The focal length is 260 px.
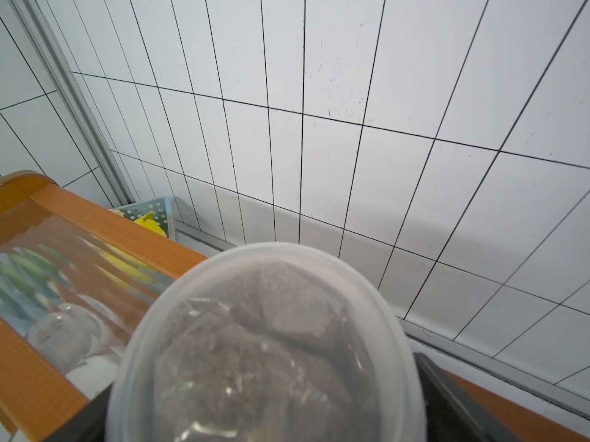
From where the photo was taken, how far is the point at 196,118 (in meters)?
0.408

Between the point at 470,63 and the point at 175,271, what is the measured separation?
28.7cm

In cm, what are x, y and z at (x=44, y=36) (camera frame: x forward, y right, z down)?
(44.9, -45.9, -31.5)

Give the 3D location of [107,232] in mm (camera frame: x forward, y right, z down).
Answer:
(187, -142, 9)

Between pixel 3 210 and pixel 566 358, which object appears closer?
pixel 3 210

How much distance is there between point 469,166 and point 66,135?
757 mm

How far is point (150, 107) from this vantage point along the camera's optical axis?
44.3 cm

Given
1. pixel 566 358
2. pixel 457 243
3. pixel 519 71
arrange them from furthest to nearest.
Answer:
pixel 566 358 → pixel 457 243 → pixel 519 71

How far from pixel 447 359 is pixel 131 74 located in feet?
2.189

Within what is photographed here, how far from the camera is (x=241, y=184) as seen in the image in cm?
45.1

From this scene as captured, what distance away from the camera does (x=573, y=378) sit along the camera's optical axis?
14.67 inches

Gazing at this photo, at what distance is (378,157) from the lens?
314 millimetres

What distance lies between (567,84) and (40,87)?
79.0 cm

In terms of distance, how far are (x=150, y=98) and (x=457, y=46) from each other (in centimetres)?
44.2

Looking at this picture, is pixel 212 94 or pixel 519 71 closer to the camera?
pixel 519 71

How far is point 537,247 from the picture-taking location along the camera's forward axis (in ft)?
0.960

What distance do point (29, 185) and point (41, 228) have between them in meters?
0.053

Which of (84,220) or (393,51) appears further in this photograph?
(393,51)

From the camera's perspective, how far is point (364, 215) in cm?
37.2

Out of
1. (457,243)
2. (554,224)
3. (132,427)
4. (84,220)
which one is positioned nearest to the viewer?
(132,427)

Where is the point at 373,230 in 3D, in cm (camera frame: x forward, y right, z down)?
(38.0, 11.5, 1.3)

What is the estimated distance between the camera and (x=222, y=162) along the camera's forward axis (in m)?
0.441

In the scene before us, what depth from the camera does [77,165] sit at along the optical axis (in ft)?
1.920
